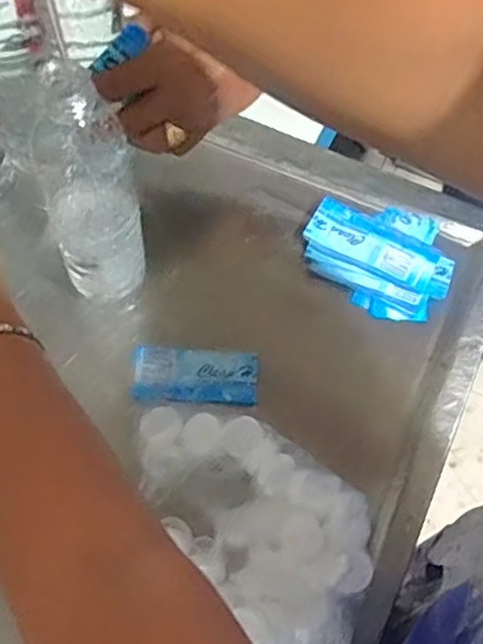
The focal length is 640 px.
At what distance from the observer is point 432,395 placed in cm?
51.6

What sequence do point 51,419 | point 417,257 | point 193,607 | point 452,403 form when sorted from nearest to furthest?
1. point 193,607
2. point 51,419
3. point 452,403
4. point 417,257

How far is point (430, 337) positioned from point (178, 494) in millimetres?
245

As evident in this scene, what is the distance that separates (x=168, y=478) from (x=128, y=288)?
6.23 inches

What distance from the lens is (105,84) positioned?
496mm

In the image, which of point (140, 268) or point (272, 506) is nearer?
point (272, 506)

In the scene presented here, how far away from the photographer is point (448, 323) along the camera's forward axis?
54.4 cm

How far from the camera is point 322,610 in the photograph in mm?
390

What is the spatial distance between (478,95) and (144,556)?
0.239 meters

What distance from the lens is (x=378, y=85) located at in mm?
303

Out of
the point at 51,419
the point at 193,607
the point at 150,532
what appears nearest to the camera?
the point at 193,607

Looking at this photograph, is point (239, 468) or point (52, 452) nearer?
point (52, 452)

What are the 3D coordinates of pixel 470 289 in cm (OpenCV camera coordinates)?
(19.5, -2.2, 56.1)

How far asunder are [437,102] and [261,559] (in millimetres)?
292

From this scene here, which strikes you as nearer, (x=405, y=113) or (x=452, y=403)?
(x=405, y=113)

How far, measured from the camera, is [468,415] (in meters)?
1.450

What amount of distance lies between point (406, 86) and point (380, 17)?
0.029 meters

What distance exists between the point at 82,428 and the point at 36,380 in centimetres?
3.9

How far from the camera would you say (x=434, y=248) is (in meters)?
0.573

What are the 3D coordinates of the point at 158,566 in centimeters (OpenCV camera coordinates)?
(-3.7, 10.8, 26.5)

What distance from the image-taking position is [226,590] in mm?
406

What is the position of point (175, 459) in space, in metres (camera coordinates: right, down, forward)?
(-0.050, 0.105, 0.463)

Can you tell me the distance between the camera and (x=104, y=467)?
31.6 centimetres
